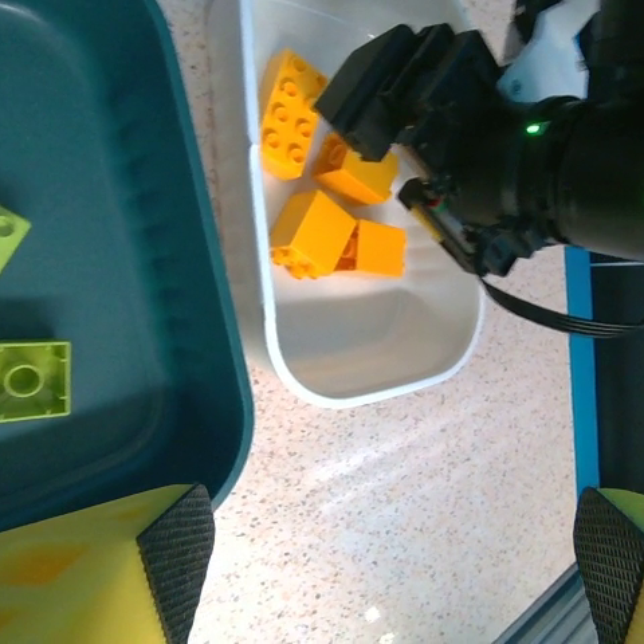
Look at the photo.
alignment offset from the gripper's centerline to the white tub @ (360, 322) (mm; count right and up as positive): (-24, -91)
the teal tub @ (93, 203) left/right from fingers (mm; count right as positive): -143
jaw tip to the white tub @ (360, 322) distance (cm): 26.8
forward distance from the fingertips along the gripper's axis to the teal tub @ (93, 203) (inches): 6.8
